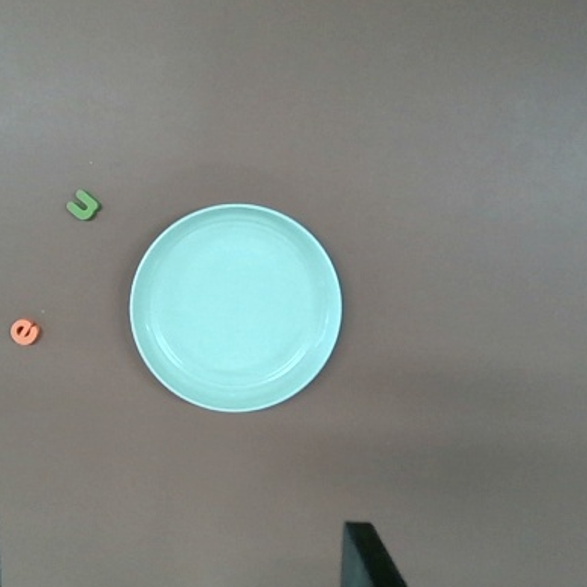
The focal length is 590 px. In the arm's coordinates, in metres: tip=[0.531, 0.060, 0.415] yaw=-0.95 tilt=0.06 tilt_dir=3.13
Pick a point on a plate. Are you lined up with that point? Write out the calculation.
Plate: pixel (235, 297)
Spot straight below the gripper: (214, 312)
Offset right in the image: about 0.020 m
Offset up in the image: about 0.014 m
Image right, in the arm's axes = (cos(yaw), sin(yaw)) = (cos(-0.95), sin(-0.95)) = (0.582, -0.813)
Image up, in the arm's axes = (-sin(yaw), cos(yaw)) = (0.813, 0.582)
Move = offset right * image right + offset up * image up = 0.020 * (0.582, -0.813) + 0.014 * (0.813, 0.582) = (0.023, -0.008) m
Target = tip + move = (0.531, 0.060) + (0.023, -0.008) = (0.554, 0.052) m
Distance to move = sqrt(0.023^2 + (-0.008)^2) = 0.024 m
Lined up (within 0.02 m)? 0.024 >= 0.02, so no
